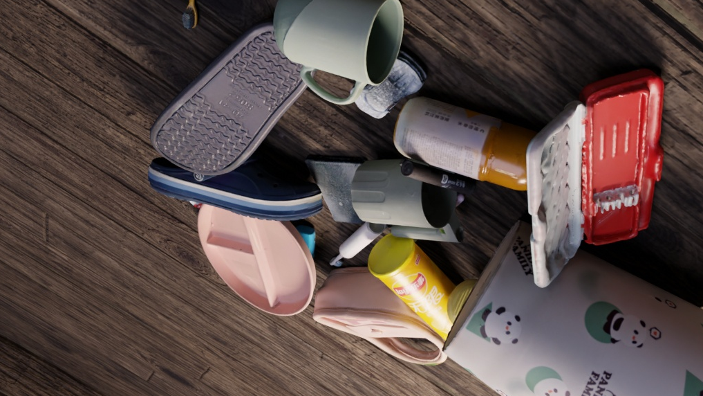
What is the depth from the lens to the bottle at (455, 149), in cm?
66.8
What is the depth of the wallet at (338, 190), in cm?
86.4
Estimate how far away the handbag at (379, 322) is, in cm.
103.8
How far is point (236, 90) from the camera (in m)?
0.72
